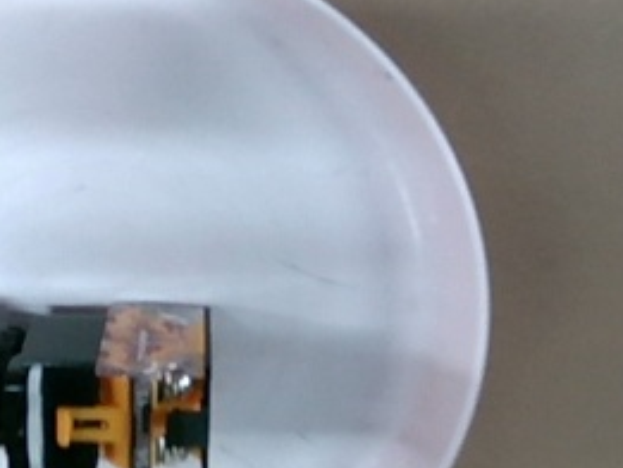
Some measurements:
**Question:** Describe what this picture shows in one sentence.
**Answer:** A black and orange device with metal screws sits at the lower left on a round, pinkish-white dish, which rests on a plain brown surface.

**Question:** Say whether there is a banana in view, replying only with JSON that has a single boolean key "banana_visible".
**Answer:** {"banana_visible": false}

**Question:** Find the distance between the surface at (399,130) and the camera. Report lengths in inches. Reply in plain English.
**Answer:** Roughly 8.1 inches from the viewpoint.

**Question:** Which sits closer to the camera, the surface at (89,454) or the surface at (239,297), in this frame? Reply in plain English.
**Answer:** The surface at (89,454) is closest.

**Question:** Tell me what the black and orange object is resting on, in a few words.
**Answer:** a white round plate or dish

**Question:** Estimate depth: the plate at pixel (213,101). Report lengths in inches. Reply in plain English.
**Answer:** I'd say 8.2 inches.

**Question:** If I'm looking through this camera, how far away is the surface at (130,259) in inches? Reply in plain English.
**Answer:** The depth is 8.6 inches.

